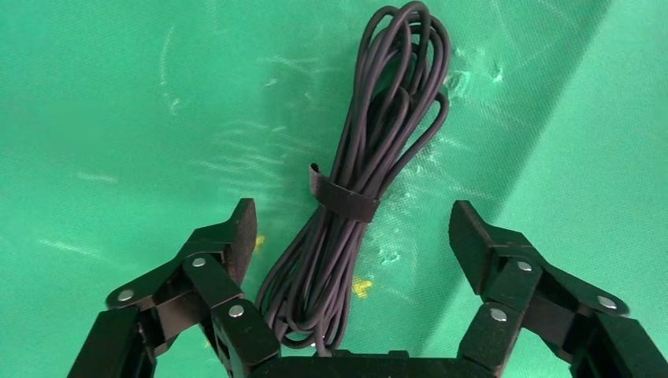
Where along the depth axis is the point at [89, 109], counting from the camera in cm?
It's about 16.7 centimetres away.
Where along the depth axis is the point at [98, 124], counting from the camera in cm?
It's about 16.9 centimetres away.
Where along the depth axis is the point at [441, 237], counting from the camera in cm?
It's about 18.3 centimetres away.
Where along the depth axis is the point at [568, 209], counting from the camera in cm?
It's about 18.0 centimetres away.
Where along the depth axis is the point at [272, 148], counting from the camera in cm?
It's about 17.2 centimetres away.
Where along the depth axis is the point at [560, 163], counting from the camera in cm?
It's about 17.5 centimetres away.
